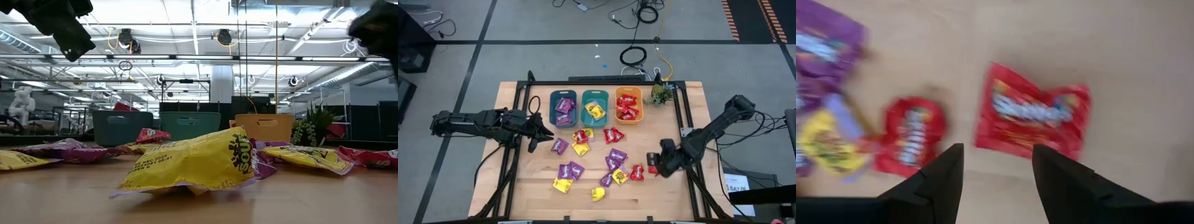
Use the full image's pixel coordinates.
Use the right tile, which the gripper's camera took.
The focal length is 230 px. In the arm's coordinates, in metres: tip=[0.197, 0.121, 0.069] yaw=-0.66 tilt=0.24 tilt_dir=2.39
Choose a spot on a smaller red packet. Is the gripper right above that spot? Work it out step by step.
Smaller red packet: pixel (911, 138)
Where the gripper would land: (1011, 109)
Error right in the image ~ -0.085 m
Error up in the image ~ -0.033 m
Image right, in the arm's axes = (cos(yaw), sin(yaw)) = (cos(-0.66), sin(-0.66)) = (0.790, -0.613)
Image up, in the arm's axes = (-sin(yaw), cos(yaw)) = (0.613, 0.790)
Move = error right * image right + error up * image up = -0.085 * (0.790, -0.613) + (-0.033) * (0.613, 0.790) = (-0.087, 0.026) m
New position = tip + move = (0.197, 0.121) + (-0.087, 0.026) = (0.110, 0.147) m
Length of the move = sqrt((-0.087)**2 + 0.026**2) = 0.091 m
Lined up (within 0.02 m)? 0.091 >= 0.02, so no
